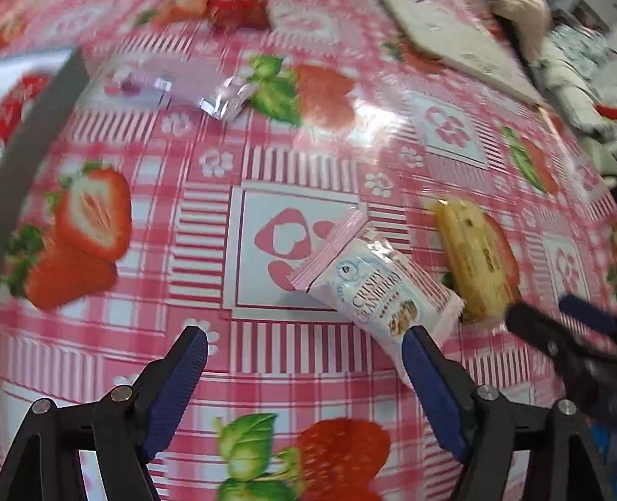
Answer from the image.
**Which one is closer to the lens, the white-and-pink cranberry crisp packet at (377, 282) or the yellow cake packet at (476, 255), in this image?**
the white-and-pink cranberry crisp packet

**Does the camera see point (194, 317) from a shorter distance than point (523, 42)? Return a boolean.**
true

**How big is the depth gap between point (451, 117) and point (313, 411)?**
approx. 0.11 m

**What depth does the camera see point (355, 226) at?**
approx. 0.14 m

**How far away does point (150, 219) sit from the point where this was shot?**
approx. 0.14 m

